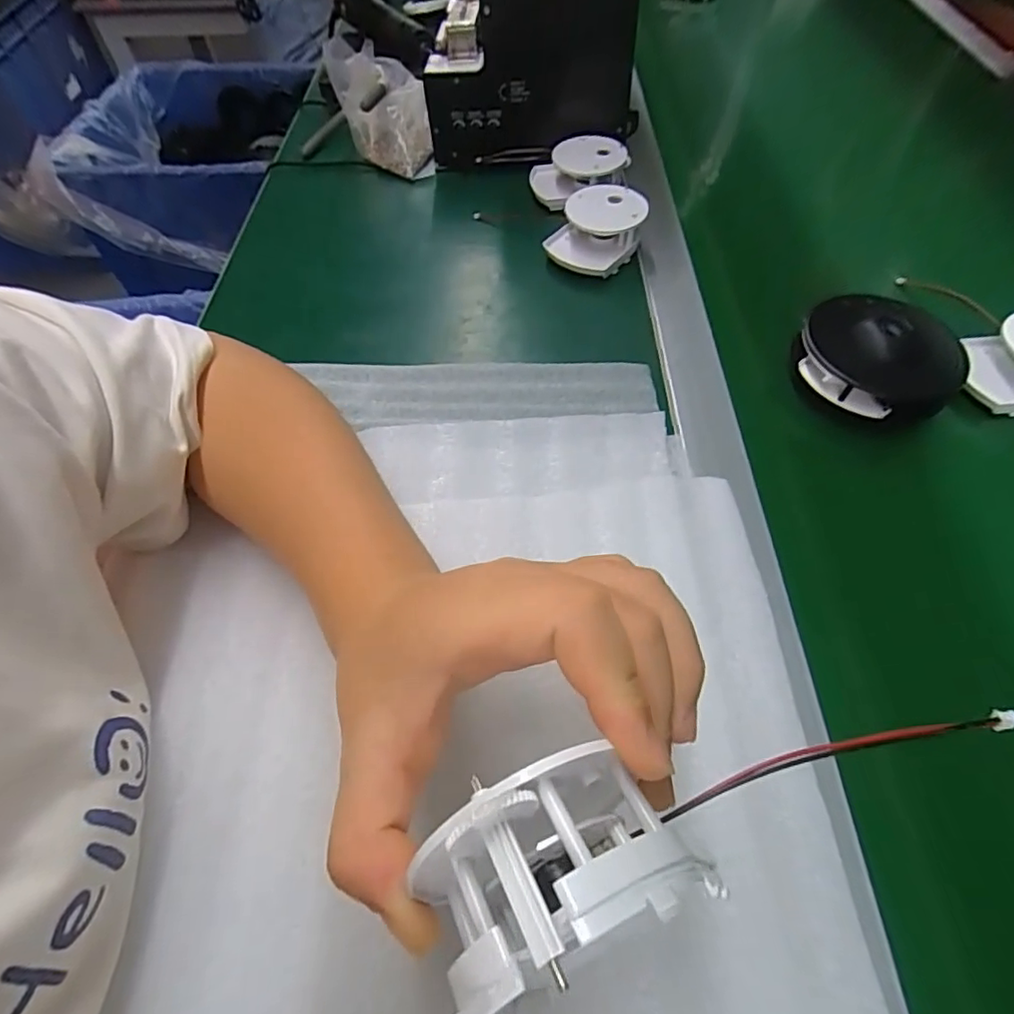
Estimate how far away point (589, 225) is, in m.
0.440
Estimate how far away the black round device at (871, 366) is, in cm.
36.5
